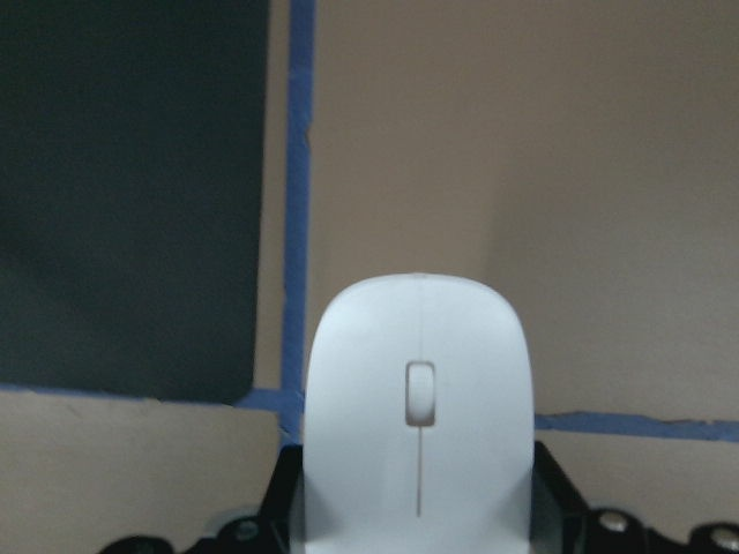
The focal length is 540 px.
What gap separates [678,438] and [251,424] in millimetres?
192

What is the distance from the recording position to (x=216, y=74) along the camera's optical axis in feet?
0.697

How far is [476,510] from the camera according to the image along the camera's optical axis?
14.0 cm

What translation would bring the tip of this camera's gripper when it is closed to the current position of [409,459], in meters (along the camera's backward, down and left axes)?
(0.019, -0.010, 0.002)

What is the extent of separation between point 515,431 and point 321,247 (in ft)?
0.382

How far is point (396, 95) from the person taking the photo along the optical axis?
215mm

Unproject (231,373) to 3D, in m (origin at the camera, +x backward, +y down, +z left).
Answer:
(-0.236, 0.042, 0.062)

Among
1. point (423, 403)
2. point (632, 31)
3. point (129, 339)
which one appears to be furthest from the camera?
point (129, 339)

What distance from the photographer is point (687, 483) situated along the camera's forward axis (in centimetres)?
24.5

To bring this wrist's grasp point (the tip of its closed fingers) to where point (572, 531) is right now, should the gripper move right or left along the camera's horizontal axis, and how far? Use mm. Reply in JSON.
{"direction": "right", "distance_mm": 31}

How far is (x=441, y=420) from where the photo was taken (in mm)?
141

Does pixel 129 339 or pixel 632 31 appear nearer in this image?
pixel 632 31

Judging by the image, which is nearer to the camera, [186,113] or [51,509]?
[186,113]

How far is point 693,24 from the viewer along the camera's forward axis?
0.209 metres

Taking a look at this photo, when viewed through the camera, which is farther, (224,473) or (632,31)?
(224,473)

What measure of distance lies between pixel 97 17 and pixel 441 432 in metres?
0.199

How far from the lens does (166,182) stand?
0.219 m

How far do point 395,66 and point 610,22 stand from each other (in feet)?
0.281

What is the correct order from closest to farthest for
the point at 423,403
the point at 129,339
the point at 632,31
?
the point at 423,403 → the point at 632,31 → the point at 129,339

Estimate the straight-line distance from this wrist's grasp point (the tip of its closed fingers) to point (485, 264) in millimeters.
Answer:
99

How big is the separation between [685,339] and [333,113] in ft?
0.586

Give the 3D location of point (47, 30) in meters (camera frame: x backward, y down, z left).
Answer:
(-0.207, -0.096, 0.126)

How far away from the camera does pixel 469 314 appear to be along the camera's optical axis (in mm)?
143

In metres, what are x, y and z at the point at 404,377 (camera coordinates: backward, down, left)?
(-0.141, 0.027, -0.009)

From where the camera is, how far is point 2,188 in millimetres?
219

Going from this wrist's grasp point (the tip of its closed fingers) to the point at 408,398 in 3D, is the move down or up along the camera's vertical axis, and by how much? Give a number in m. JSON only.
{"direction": "up", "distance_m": 0.026}
